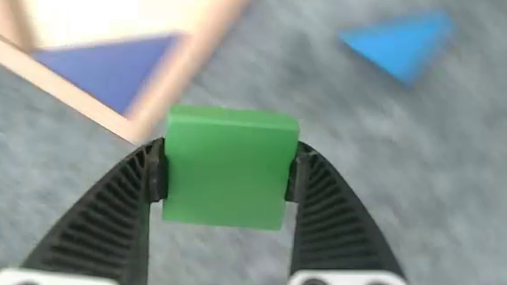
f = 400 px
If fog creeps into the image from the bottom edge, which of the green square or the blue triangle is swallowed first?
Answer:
The green square.
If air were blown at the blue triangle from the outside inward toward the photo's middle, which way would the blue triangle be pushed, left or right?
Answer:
Left.
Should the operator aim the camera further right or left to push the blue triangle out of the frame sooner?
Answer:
Left.
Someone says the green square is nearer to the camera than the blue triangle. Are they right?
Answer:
Yes.
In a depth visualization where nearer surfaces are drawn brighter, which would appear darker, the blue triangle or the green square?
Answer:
The blue triangle.
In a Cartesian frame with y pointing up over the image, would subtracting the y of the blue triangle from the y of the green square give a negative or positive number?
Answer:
Negative.
